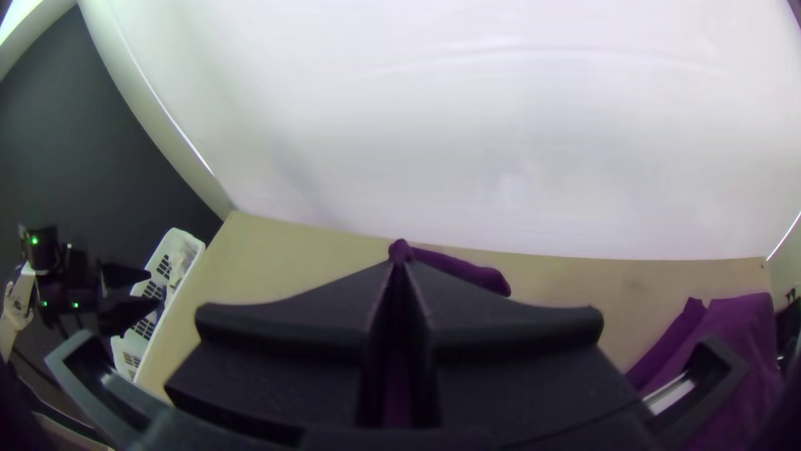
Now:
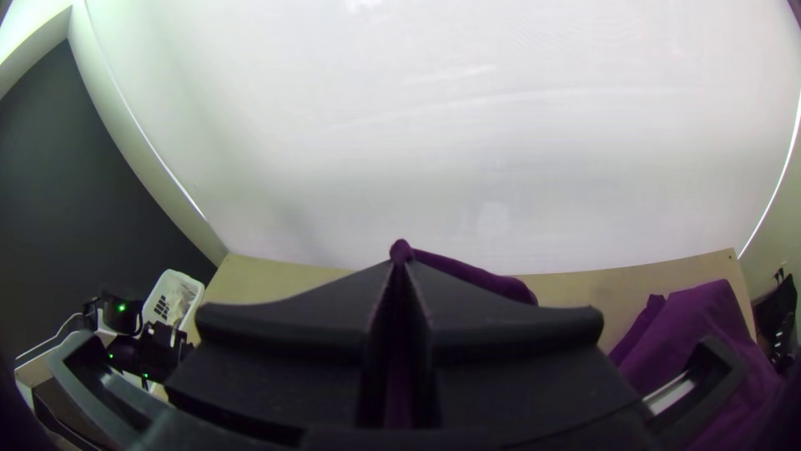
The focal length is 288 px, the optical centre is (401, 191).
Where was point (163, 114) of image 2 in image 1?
[170, 65]
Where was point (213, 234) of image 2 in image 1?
[220, 190]
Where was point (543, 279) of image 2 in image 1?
[567, 263]
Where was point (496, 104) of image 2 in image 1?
[536, 56]
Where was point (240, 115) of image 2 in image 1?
[246, 62]
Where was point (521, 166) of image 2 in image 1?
[557, 131]
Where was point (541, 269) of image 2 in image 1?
[564, 250]
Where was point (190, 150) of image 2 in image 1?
[196, 102]
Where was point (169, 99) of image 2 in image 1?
[175, 50]
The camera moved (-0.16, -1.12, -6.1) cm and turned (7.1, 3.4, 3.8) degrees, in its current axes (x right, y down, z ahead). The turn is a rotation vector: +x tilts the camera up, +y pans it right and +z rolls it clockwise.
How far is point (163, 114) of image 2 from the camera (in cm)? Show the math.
Match in image 1: (170, 65)
Lens distortion: too large to triangulate
Estimated depth ≈ 60.4 cm
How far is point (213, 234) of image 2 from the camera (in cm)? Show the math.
Match in image 1: (220, 190)
Lens distortion: too large to triangulate
Estimated depth ≈ 109.1 cm
